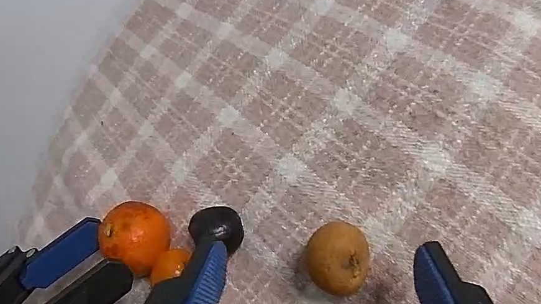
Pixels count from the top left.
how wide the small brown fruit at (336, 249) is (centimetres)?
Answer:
My estimate is 2.4 cm.
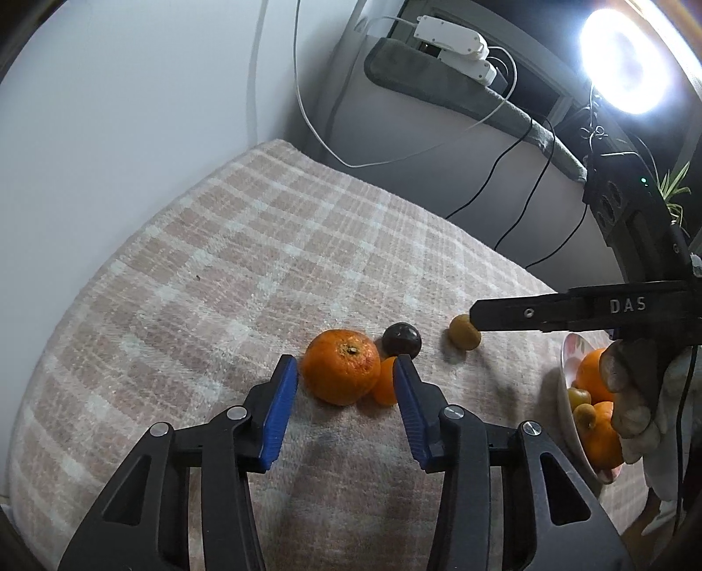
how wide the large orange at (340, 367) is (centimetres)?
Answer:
My estimate is 3.7 cm.
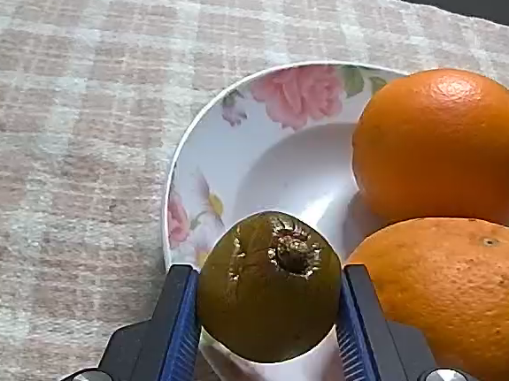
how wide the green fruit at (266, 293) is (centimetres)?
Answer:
My estimate is 3.0 cm.
